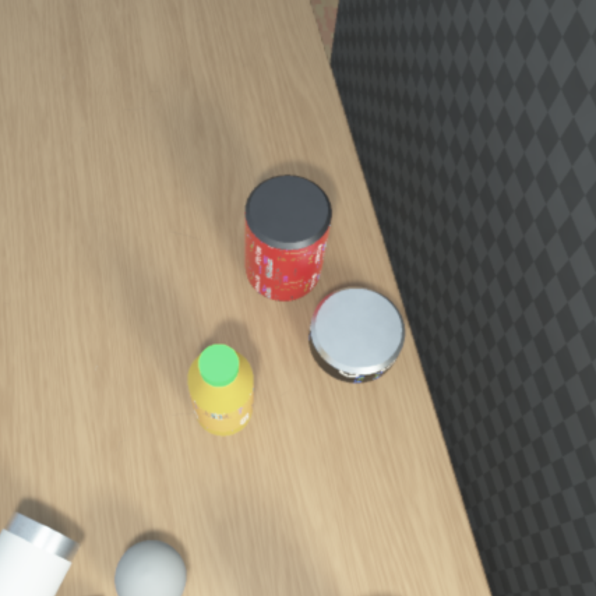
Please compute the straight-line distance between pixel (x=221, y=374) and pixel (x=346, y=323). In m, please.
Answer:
0.16 metres.
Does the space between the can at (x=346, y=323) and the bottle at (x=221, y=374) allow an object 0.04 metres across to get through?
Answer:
Yes.
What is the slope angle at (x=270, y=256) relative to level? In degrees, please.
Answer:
90 degrees.
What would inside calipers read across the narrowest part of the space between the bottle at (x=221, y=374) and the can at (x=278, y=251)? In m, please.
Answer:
0.09 metres.
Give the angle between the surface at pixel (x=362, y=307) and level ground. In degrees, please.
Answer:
0 degrees.
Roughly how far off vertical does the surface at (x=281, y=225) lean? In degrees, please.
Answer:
90 degrees.
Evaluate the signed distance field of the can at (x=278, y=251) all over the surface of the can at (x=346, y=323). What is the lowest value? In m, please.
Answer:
0.02 metres.
